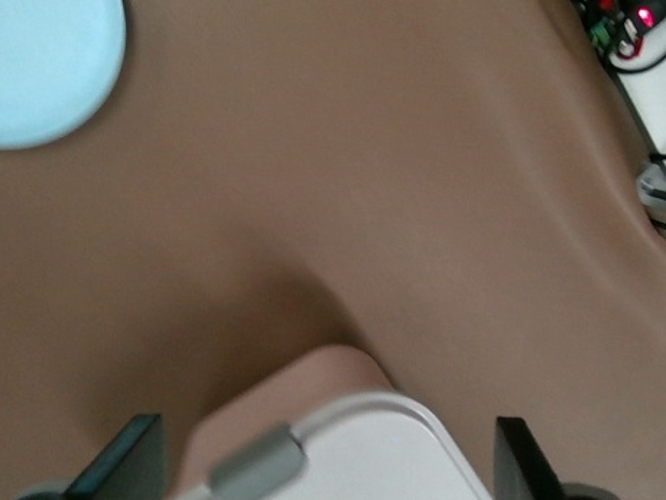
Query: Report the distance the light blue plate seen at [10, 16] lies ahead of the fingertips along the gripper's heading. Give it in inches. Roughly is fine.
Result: 10 inches
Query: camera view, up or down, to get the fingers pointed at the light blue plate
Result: Up
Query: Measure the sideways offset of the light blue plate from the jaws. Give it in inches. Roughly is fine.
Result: Left: 10 inches
